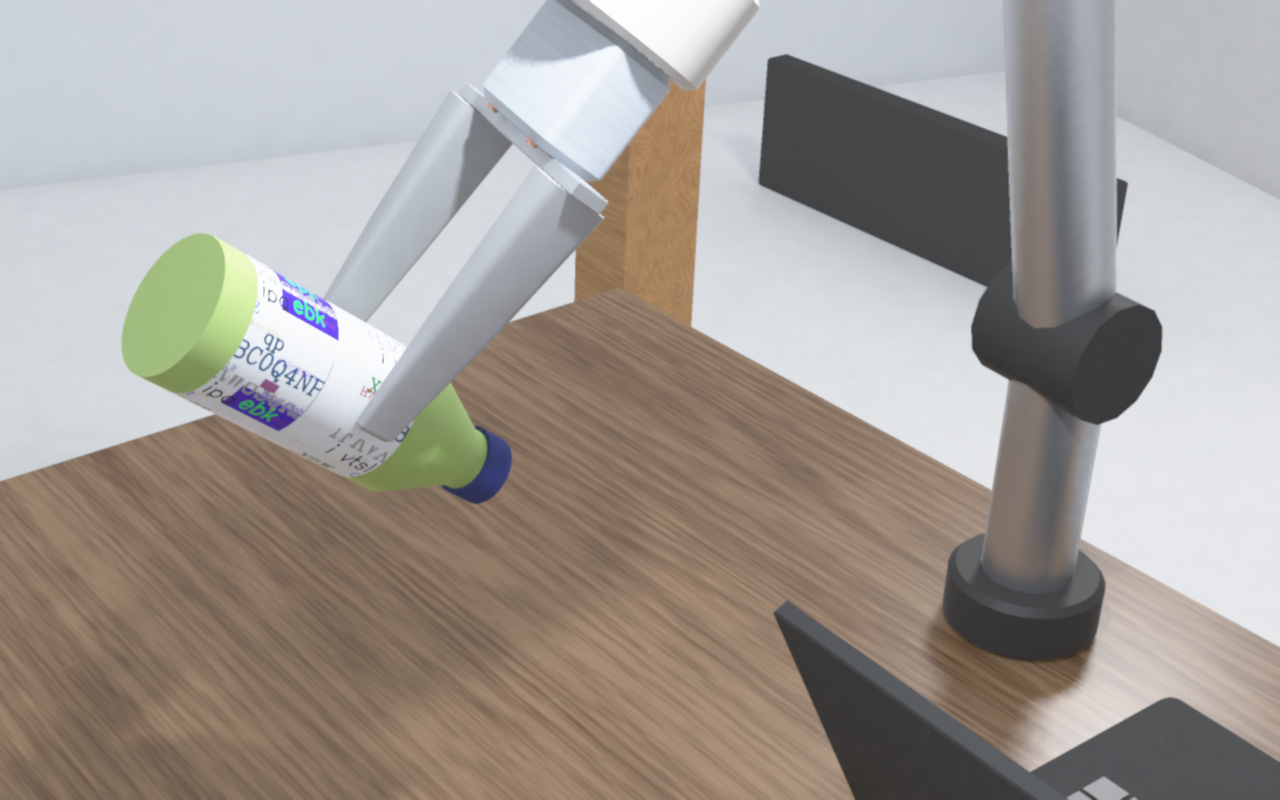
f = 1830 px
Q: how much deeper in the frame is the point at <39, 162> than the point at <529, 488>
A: 2.63 m, approximately.
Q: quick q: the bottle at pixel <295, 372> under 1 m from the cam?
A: Yes
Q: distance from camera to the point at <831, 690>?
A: Roughly 0.74 m from the viewpoint.
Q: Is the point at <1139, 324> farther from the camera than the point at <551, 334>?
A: No
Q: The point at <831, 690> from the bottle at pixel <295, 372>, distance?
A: Estimated: 0.25 m.
